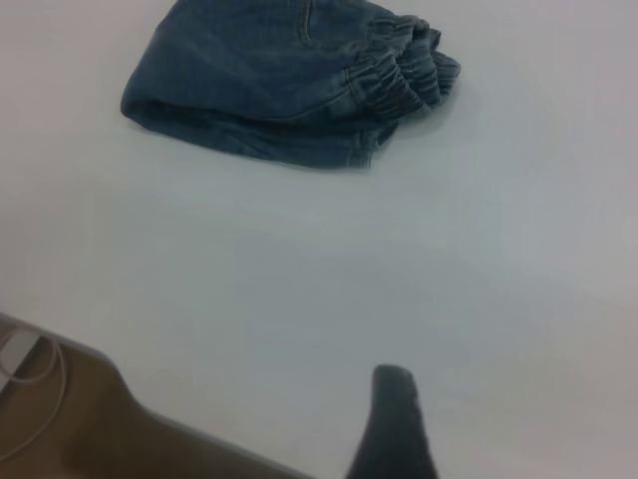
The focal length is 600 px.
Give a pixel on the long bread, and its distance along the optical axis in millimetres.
Long bread not visible.
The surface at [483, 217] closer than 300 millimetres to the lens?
No.
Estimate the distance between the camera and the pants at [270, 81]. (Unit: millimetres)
561 millimetres.
